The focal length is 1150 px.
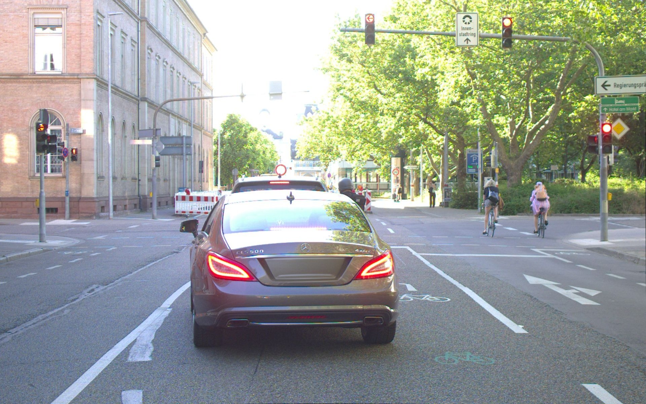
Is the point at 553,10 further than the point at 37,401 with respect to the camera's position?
Yes

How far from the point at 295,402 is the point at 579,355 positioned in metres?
3.46

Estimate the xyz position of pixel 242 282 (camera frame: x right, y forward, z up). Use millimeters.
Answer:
(-655, 9682, -707)

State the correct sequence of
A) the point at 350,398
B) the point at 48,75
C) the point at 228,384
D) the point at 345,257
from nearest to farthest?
the point at 350,398 < the point at 228,384 < the point at 345,257 < the point at 48,75

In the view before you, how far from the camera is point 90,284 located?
1782 centimetres

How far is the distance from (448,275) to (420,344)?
851 cm

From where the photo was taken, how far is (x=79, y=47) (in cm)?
4833

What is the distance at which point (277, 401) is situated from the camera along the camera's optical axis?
317 inches

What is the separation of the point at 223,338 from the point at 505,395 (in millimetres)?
2839

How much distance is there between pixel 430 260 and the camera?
22.9 metres

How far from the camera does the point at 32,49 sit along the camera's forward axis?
4831cm

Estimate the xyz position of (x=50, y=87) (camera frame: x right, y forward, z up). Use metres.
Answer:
(-11.35, 48.34, 4.59)

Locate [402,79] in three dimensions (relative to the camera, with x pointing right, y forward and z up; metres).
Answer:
(5.07, 71.27, 7.25)

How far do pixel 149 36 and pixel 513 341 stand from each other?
169 feet

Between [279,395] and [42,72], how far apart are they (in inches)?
1660

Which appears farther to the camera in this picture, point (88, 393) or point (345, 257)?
point (345, 257)

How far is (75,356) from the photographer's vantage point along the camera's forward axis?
10368 millimetres

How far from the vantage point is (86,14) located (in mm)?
48318

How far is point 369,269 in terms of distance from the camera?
9.76 meters

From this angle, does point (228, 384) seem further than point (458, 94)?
No

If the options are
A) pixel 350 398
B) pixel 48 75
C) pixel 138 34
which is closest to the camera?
pixel 350 398

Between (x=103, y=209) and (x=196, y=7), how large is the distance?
3305cm

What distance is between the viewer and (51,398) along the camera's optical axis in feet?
27.5
